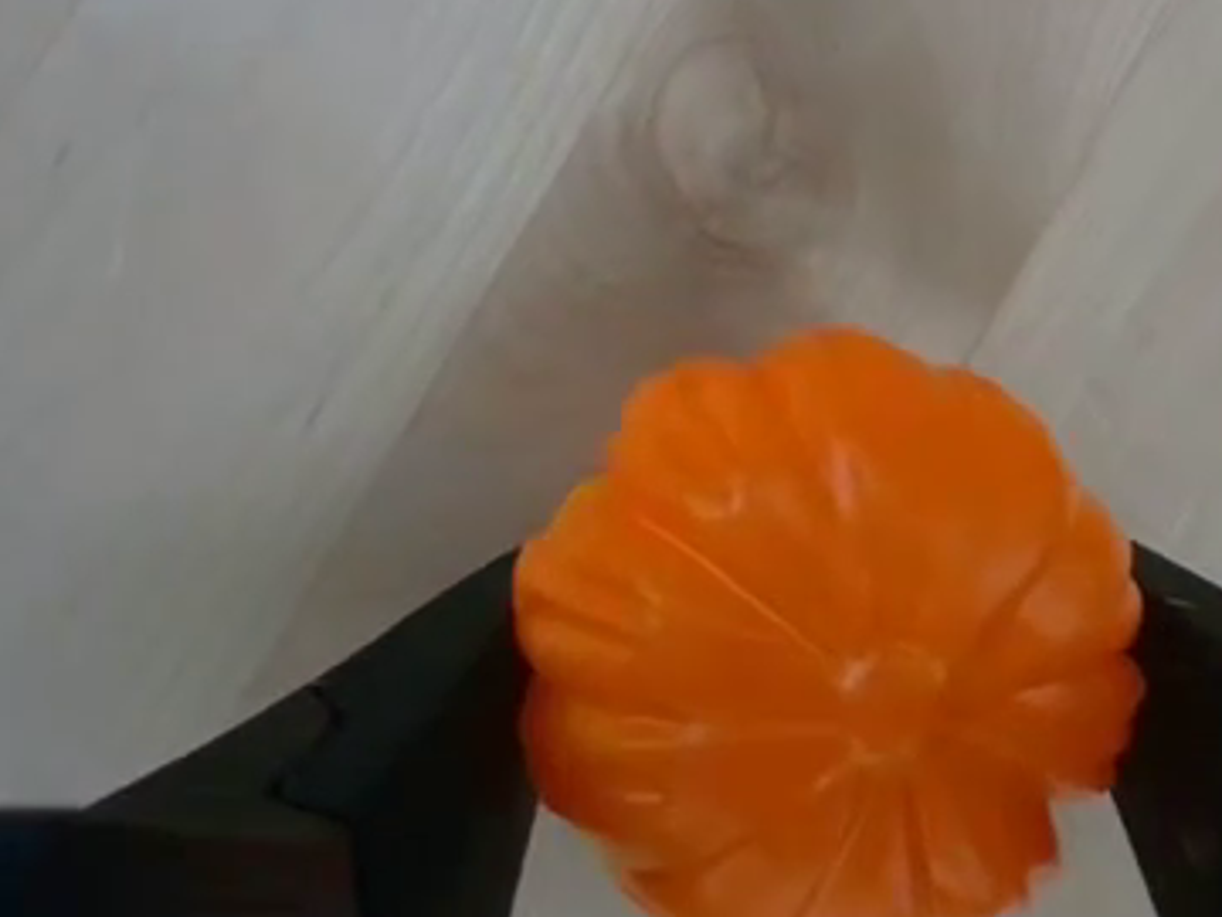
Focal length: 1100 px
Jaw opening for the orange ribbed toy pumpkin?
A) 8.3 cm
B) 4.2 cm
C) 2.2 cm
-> B
